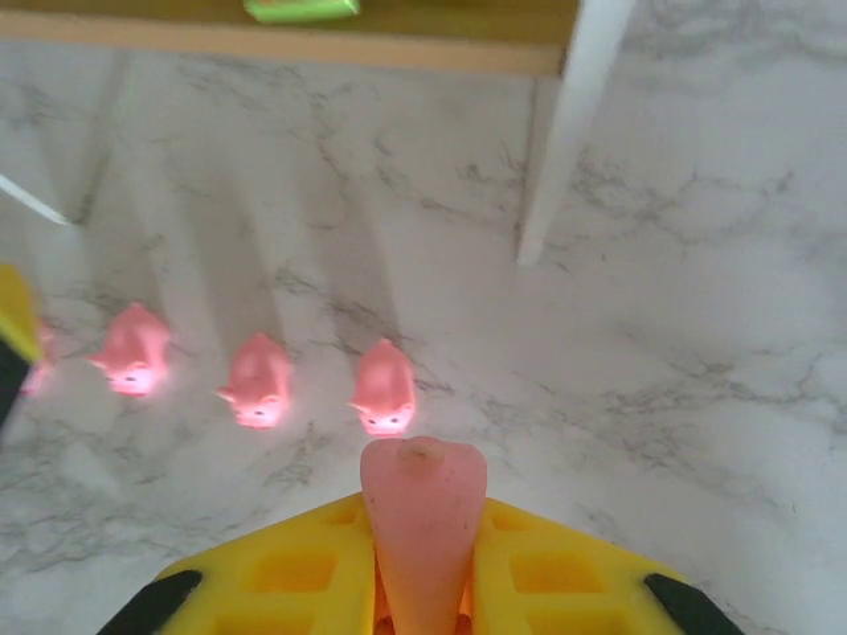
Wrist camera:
Operator: If the pink toy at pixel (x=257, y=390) were pushed directly away from the centre of the photo, which way would it move in the image, left or right?
Robot: left
Operator: Rotate the picture 90 degrees anticlockwise: which edge, top or bottom, is the pink toy now closer to?
Robot: bottom
